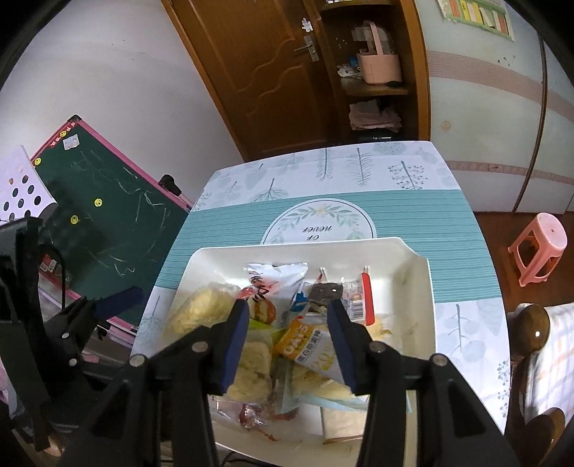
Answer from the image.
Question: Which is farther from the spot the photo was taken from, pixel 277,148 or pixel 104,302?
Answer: pixel 277,148

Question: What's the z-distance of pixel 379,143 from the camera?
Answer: 49 cm

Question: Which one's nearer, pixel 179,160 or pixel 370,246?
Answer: pixel 370,246

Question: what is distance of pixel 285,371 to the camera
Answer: 22 cm

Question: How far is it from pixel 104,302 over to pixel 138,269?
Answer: 56 cm

